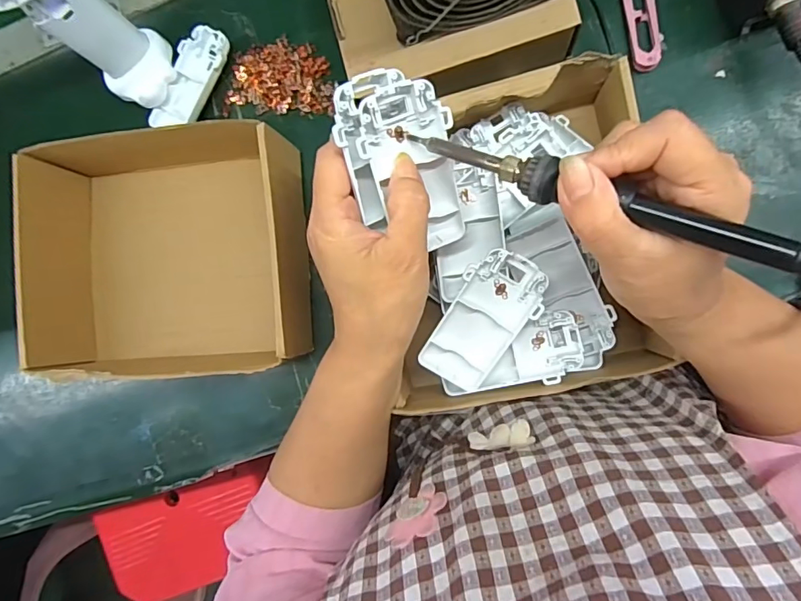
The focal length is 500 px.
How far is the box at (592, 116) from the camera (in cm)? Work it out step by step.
Edges: (543, 67), (543, 395)
Real size ≈ 22.7 cm
Size in the image = 395 - 67 = 328 px
Distance from the camera = focal length * real size / size in the image = 500 * 22.7 / 328 = 34.6 cm
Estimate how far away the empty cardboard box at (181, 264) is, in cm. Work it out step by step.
Edges: (13, 248), (308, 248)
Real size ≈ 23.4 cm
Size in the image = 308 - 13 = 295 px
Distance from the camera = focal length * real size / size in the image = 500 * 23.4 / 295 = 39.7 cm
